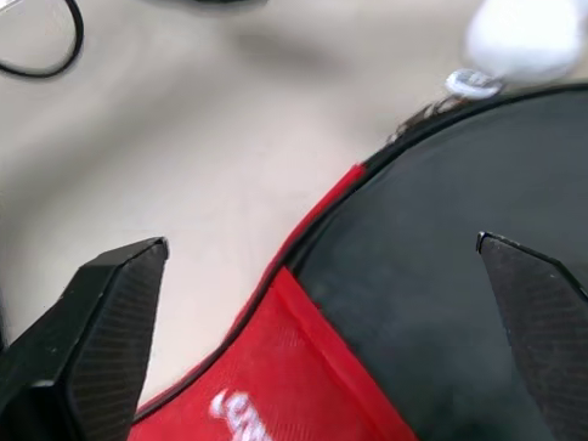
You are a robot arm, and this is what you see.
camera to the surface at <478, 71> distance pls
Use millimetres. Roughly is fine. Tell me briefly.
238 millimetres from the camera.
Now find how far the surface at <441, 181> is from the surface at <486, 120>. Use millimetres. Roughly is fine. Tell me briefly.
About 36 millimetres apart.
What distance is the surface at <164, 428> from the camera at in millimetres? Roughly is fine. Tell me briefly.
About 178 millimetres from the camera.
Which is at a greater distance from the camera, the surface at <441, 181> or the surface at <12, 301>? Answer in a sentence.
The surface at <12, 301> lies farther out.
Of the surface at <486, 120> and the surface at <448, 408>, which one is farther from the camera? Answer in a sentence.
That's the surface at <486, 120>.
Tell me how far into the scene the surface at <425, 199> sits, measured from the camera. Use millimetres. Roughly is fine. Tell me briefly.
Approximately 198 millimetres.
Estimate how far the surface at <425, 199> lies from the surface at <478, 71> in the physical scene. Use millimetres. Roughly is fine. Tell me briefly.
Roughly 86 millimetres.
